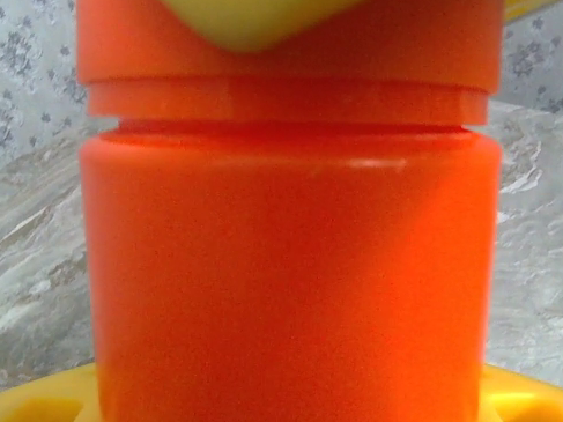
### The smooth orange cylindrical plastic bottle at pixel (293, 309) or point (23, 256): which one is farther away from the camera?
Point (23, 256).

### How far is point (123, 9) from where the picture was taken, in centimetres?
4.3 centimetres.

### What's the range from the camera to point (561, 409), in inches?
2.6 inches.

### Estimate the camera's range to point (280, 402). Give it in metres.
0.048 metres.

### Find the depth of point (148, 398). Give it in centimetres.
5.1 centimetres.

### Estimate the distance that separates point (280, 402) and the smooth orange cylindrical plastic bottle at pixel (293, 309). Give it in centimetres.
1.1 centimetres.

